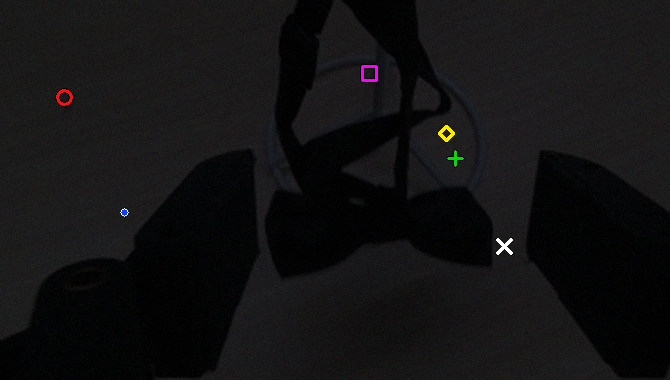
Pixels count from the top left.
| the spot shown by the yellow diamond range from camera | 31 centimetres |
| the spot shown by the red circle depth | 33 centimetres |
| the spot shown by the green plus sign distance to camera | 30 centimetres |
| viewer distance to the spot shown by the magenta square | 34 centimetres |
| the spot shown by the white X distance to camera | 27 centimetres |
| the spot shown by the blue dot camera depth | 29 centimetres |
